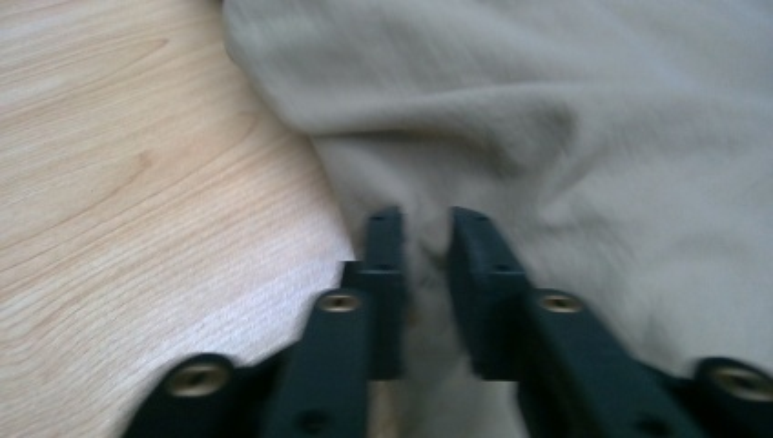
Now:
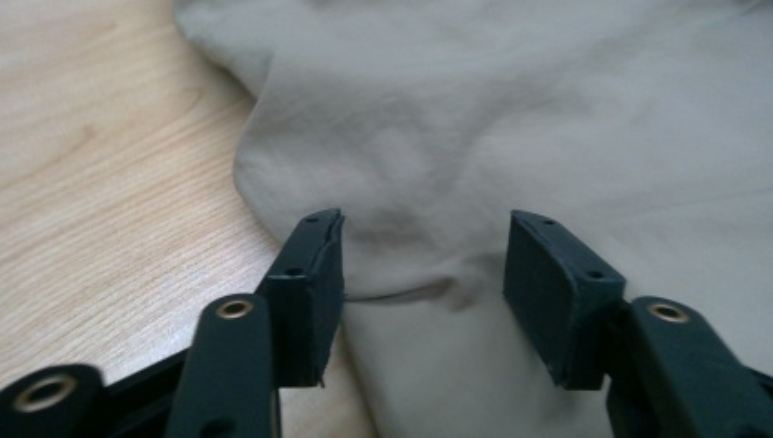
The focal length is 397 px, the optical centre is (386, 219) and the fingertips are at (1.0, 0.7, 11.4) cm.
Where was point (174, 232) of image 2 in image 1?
[237, 277]
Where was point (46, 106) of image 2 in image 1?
[101, 131]
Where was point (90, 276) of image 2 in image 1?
[152, 324]
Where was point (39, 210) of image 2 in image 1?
[98, 249]
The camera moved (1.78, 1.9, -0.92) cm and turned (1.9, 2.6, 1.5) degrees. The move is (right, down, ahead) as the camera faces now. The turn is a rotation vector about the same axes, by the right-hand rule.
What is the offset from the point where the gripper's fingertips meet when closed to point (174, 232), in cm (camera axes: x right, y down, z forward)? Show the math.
Same point in image 1: (237, 277)
Lens distortion: small
With the camera's turn undone = (237, 277) rotated by (-1.9, -2.6, -1.5) degrees = (217, 296)
Shift in y = 296 - 232 = 64 px
Pixels from centre = 296 - 219 = 77 px
Depth = (focal length * move down - pixels from centre * move ahead) / shift = (397 * 1.9 - 77 * (-0.92)) / 64 = (754.3 - (-70.84)) / 64 = 825.14 / 64 = 12.9 cm
Right of the camera = (x - centre x) * depth / focal length = (174 - 386) * 12.9 / 397 = -6.9 cm
Down from the camera = (y - centre y) * depth / focal length = (232 - 219) * 12.9 / 397 = 0.4 cm
From the fingertips = (right, down, depth) - fingertips = (-6.9, 0.4, 12.9) - (1.0, 0.7, 11.4) = (-7.9, -0.3, 1.5) cm
Would closing now pinch that exact spot? no
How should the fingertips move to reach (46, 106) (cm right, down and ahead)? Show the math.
Same point in image 1: (101, 131)
Lens distortion: small
With the camera's turn undone = (101, 131) rotated by (-1.9, -2.6, -1.5) degrees = (73, 150)
Shift in y = 150 - 106 = 44 px
Pixels from centre = 150 - 219 = -69 px
Depth = (focal length * move down - pixels from centre * move ahead) / shift = (397 * 1.9 - (-69) * (-0.92)) / 44 = (754.3 - 63.48) / 44 = 690.82 / 44 = 15.7 cm
Right of the camera ≈ -13.6 cm
Down from the camera ≈ -4.5 cm
From the fingertips = (right, down, depth) - fingertips = (-13.6, -4.5, 15.7) - (1.0, 0.7, 11.4) = (-14.6, -5.2, 4.3) cm
Would closing now pinch that exact spot? no
